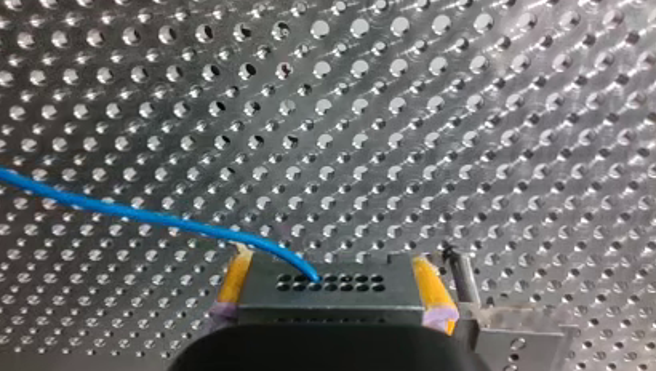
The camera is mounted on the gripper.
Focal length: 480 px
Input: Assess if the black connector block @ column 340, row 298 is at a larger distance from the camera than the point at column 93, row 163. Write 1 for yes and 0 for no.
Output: 0
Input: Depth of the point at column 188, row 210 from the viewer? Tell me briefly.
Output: It's roughly 29.7 cm from the lens.
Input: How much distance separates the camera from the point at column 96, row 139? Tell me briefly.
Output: It's about 28.2 cm away.
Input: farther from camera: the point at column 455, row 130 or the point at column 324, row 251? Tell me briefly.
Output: The point at column 324, row 251, it's more distant.
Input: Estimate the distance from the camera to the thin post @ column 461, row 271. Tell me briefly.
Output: It's roughly 28.2 cm from the lens.
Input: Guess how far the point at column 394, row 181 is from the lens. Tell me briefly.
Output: It's 27.6 cm away.
